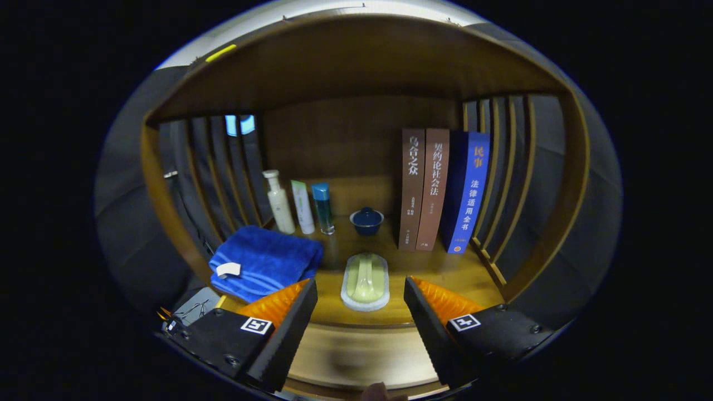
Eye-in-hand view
> depth from camera for the green scrub brush @ (365, 280)
Answer in cm.
23.9 centimeters
> Depth comparison between the dark blue lidded bowl @ (366, 220) and the folded blue towel @ (264, 262): which is farther?
the dark blue lidded bowl
> Which of the spot at (494, 151) and the spot at (452, 261) is at the front, depth-wise?
the spot at (494, 151)
> How far is the spot at (444, 210) beyond the wooden countertop @ (440, 273) as seen from the camera (cm)?
7.2 centimeters
